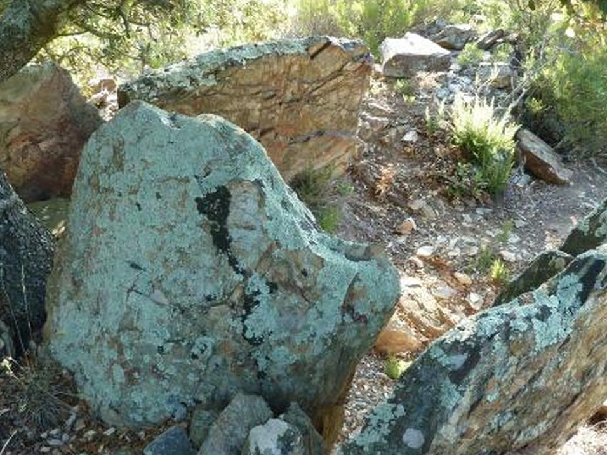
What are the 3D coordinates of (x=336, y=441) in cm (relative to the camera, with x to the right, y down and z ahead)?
(17, 113, 356)

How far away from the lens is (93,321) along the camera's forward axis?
337 cm

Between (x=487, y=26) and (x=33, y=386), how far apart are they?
346 inches

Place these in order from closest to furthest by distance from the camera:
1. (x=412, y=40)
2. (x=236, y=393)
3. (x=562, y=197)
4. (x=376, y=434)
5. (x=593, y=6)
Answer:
(x=376, y=434)
(x=236, y=393)
(x=593, y=6)
(x=562, y=197)
(x=412, y=40)

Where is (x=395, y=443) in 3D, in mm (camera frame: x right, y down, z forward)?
(355, 829, 2604)

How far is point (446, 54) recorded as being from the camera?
9.65 m

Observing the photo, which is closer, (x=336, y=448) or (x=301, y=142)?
(x=336, y=448)

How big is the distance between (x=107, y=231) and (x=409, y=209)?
435cm

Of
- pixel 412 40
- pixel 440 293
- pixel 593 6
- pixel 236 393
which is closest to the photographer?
pixel 236 393

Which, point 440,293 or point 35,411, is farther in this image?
point 440,293

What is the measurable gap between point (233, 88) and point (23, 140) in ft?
5.42

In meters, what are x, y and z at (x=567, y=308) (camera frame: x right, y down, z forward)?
(1.06, 0.32, 2.73)

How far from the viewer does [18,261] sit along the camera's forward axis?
3944 mm

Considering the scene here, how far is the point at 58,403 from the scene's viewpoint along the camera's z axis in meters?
3.34

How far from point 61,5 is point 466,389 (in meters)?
3.09

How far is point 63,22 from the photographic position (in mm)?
4388

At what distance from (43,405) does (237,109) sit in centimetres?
287

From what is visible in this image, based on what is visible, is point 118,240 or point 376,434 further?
point 118,240

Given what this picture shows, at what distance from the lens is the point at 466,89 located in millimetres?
8961

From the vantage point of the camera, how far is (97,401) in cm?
332

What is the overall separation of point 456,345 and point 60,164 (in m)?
3.85

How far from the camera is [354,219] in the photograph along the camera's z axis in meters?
6.72

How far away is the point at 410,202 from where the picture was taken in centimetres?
722
